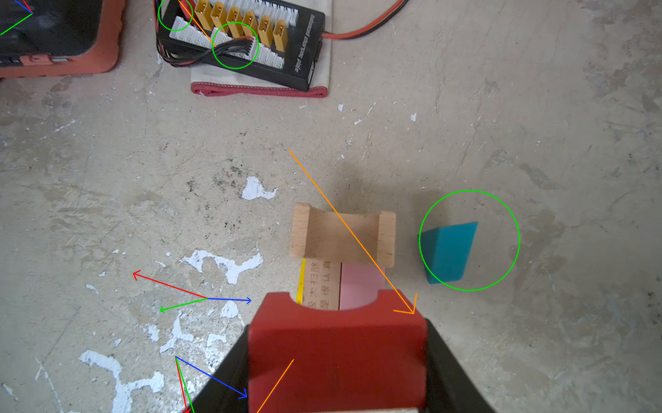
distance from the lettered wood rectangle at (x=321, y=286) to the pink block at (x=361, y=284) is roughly 2.7 centimeters
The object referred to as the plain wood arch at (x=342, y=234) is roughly 5.8 centimeters long.
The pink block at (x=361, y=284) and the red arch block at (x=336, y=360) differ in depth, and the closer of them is the red arch block.
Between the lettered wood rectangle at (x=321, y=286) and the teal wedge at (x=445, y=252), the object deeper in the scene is the teal wedge.
